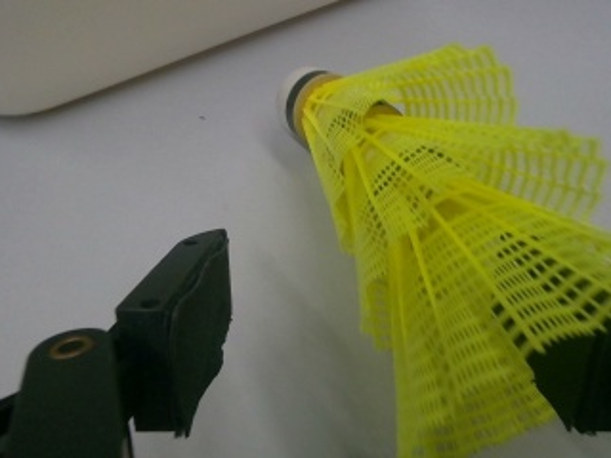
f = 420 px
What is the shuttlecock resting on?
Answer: It is resting on a plain, pale surface.
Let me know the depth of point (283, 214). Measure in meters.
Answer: 0.143 m
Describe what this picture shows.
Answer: A yellow shuttlecock with a crumpled mesh skirt lies on a pale surface between two dark gripper fingers, with part of an off-white object at the top left.
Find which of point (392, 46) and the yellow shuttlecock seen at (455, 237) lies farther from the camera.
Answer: Point (392, 46)
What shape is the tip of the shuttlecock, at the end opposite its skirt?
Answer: The tip is rounded, like a small dome.
